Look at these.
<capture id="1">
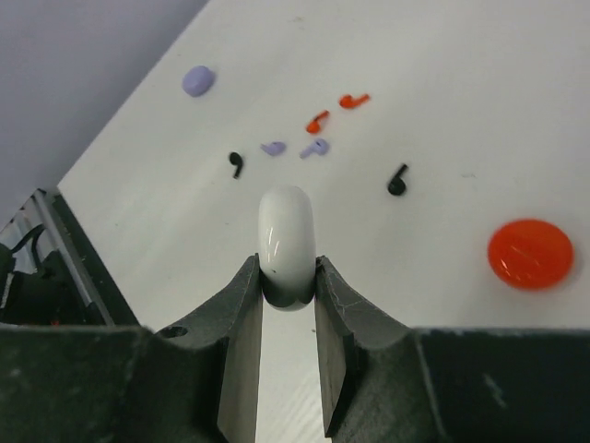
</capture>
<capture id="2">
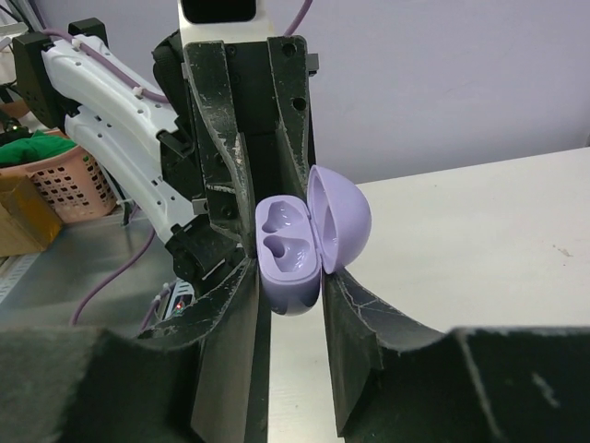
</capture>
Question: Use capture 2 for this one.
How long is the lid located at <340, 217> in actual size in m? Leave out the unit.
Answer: 0.032

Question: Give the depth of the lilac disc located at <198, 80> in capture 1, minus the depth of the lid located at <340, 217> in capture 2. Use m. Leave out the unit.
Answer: 0.419

